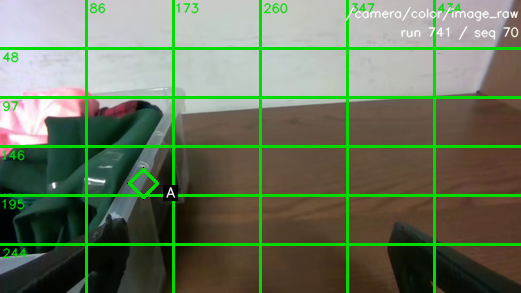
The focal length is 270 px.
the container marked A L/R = left
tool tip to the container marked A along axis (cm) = 10
